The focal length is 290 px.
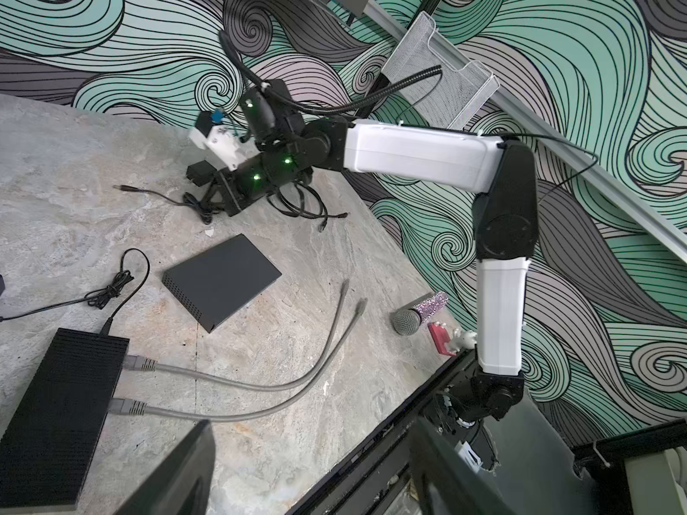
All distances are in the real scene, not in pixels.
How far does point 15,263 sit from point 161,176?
0.262m

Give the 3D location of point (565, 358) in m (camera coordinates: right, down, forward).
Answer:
(0.514, 0.223, 0.734)

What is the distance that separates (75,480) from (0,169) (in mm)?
403

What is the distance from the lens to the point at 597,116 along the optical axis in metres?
0.667

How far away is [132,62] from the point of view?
1.738 feet

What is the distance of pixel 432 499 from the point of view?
81 mm

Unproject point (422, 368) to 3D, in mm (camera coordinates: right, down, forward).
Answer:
(156, 211, 603)

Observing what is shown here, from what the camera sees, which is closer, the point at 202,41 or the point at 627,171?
the point at 202,41

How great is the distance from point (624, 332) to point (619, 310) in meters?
0.044

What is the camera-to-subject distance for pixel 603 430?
70.3 cm

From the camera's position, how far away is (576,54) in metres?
0.677

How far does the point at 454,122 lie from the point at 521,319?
518 mm

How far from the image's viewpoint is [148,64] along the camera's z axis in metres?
0.548

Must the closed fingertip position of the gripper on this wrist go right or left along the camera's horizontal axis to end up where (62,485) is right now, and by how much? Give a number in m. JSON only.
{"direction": "left", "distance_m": 0.220}

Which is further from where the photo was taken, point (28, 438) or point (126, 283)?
point (126, 283)

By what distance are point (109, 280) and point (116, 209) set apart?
0.130 metres

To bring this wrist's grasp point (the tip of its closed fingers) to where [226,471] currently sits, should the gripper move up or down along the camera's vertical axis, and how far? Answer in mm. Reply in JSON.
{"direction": "down", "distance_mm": 167}

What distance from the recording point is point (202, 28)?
1.865ft

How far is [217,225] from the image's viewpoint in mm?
517

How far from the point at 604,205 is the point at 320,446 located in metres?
0.726

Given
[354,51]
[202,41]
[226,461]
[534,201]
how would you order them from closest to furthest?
[226,461] → [534,201] → [202,41] → [354,51]

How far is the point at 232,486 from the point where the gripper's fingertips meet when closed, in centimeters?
29.2

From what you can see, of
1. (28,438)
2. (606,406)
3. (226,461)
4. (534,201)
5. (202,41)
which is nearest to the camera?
(28,438)

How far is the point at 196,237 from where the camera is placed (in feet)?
1.550

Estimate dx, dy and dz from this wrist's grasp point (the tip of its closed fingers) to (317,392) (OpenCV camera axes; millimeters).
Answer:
(-30, 136, 336)

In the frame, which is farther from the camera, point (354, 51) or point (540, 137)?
point (354, 51)

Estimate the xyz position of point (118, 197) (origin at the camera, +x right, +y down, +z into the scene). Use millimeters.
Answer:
(-364, -90, 431)
